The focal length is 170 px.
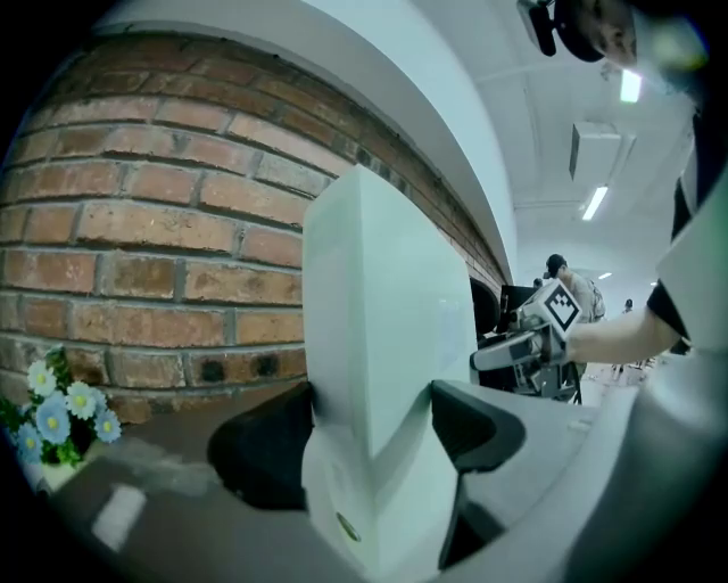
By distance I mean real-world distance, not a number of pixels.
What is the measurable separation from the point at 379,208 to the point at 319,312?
5.4cm

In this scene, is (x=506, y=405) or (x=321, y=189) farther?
(x=321, y=189)

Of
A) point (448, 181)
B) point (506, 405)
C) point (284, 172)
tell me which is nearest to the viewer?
point (506, 405)

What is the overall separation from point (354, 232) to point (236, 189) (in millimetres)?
231

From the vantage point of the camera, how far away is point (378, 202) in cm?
7.3

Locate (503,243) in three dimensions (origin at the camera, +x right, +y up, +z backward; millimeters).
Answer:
(838, 323, -881)

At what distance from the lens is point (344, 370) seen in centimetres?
6.2

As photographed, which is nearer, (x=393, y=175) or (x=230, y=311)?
(x=230, y=311)

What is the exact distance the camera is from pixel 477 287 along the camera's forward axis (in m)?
0.407

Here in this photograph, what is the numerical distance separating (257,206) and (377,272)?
0.231 metres

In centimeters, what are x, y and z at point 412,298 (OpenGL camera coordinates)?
(2.2, -0.2, -8.3)

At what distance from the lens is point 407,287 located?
81 millimetres

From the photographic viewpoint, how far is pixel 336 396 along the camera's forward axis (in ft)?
0.212

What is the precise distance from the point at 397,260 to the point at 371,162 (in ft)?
1.203

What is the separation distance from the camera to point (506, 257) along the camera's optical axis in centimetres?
114.5

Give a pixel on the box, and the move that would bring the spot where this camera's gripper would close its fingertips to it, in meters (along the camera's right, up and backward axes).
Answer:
(387,331), offset (0.000, 0.039, 0.043)

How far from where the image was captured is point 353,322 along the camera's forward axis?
6.1cm

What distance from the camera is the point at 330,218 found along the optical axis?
7.2 cm
